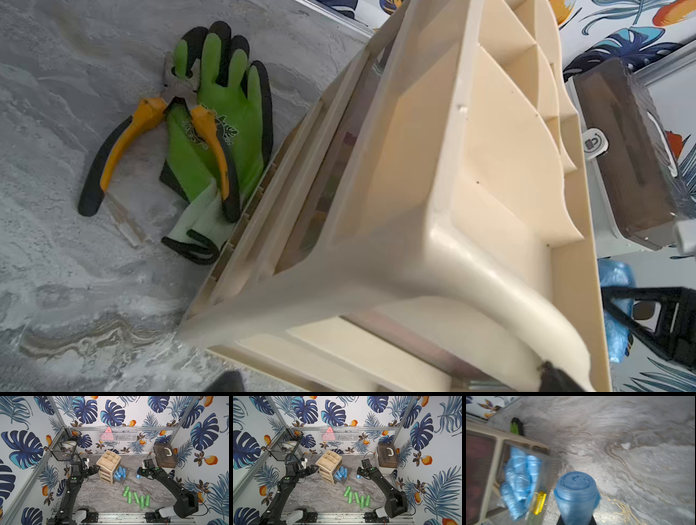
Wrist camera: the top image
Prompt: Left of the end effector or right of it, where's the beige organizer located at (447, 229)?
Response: Going by the photo, right.

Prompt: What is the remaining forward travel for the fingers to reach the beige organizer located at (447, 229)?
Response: About 14 mm along the axis.

